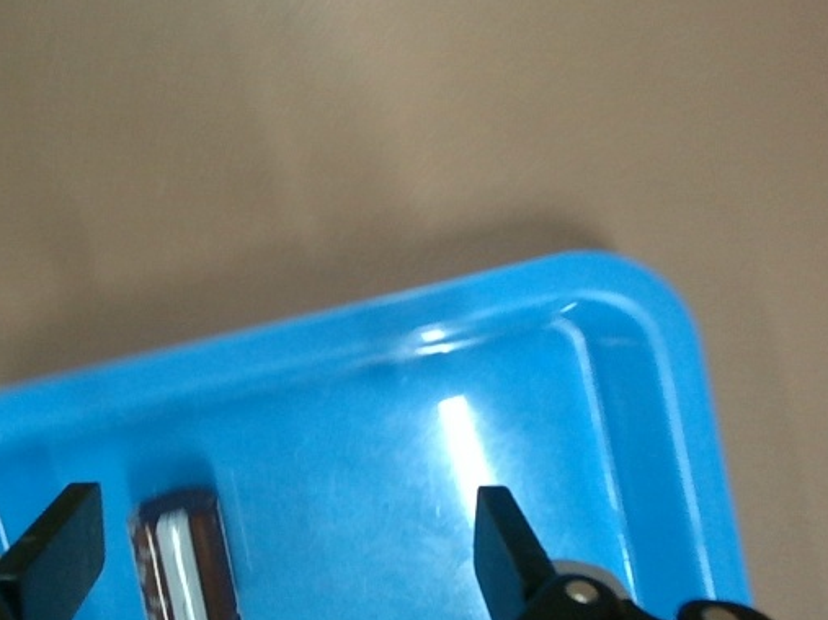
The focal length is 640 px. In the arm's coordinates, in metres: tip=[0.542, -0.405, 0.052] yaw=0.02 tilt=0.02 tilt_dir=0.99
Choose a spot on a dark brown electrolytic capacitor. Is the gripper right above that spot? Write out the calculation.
Dark brown electrolytic capacitor: pixel (186, 566)
Going straight down, the gripper lands at: (297, 448)
Error right in the image ≈ -0.037 m
Error up in the image ≈ -0.033 m
Image right, in the arm's axes = (cos(yaw), sin(yaw)) = (cos(0.02), sin(0.02)) = (1.000, 0.020)
Image up, in the arm's axes = (-sin(yaw), cos(yaw)) = (-0.020, 1.000)
Move = error right * image right + error up * image up = -0.037 * (1.000, 0.020) + (-0.033) * (-0.020, 1.000) = (-0.036, -0.034) m
Target = tip + move = (0.542, -0.405) + (-0.036, -0.034) = (0.506, -0.439) m
Distance to move = sqrt((-0.036)^2 + (-0.034)^2) = 0.050 m
Lined up (within 0.02 m)? 0.050 >= 0.02, so no
